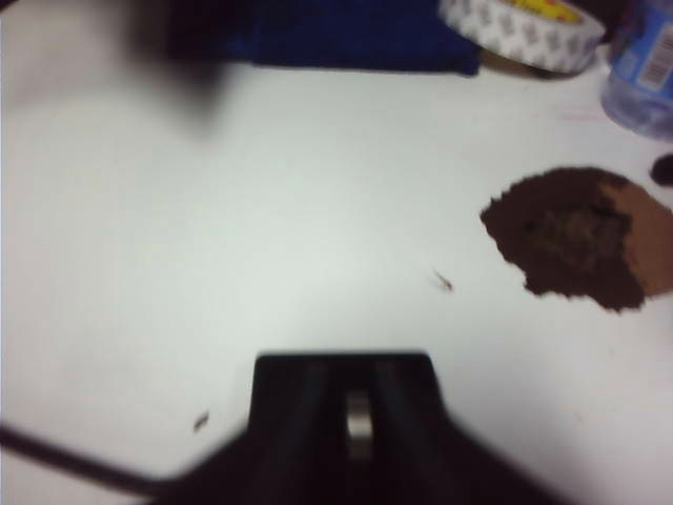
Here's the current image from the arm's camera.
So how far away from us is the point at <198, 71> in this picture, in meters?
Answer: 0.280 m
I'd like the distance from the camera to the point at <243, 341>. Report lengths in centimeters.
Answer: 15.8 cm
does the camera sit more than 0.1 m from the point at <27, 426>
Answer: yep
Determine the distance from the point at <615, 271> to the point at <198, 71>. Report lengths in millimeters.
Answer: 242 mm
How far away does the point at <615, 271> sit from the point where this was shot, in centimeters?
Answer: 20.1 cm
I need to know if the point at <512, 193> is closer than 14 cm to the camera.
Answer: nope
